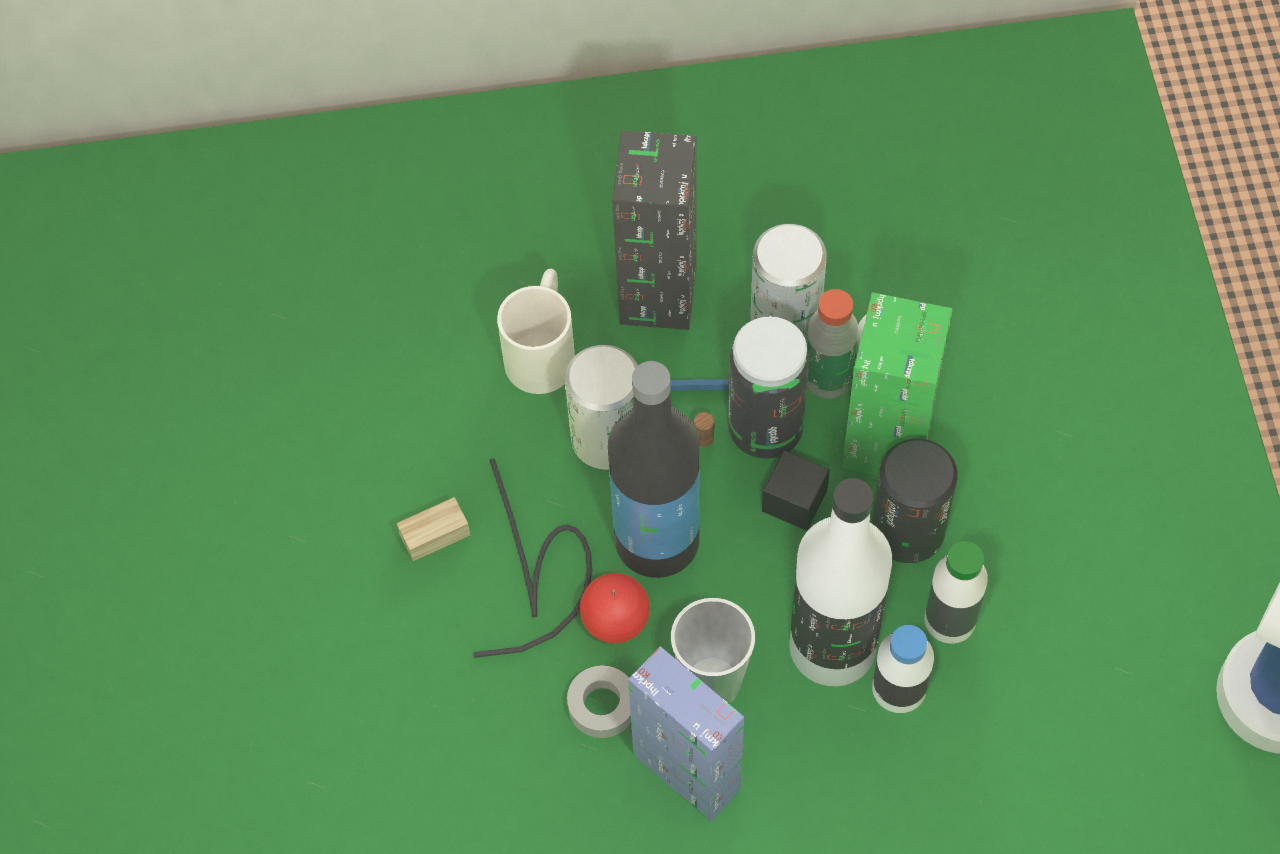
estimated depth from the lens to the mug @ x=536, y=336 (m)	2.17
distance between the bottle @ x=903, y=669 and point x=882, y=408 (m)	0.23
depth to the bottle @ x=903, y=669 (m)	1.93
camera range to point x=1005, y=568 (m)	2.06
